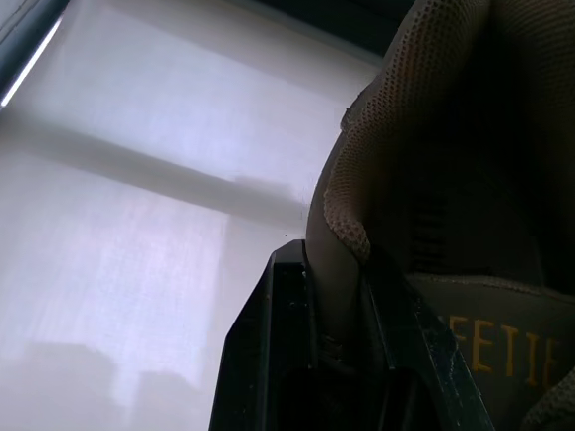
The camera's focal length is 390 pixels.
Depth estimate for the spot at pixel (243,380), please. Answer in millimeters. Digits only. 64
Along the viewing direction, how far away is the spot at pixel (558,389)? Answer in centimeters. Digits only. 7.1
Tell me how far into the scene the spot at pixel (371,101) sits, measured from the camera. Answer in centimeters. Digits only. 7.5
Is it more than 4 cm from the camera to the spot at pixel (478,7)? Yes.
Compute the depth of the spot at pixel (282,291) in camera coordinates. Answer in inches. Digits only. 2.9
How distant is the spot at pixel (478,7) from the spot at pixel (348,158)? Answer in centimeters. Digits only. 3.8
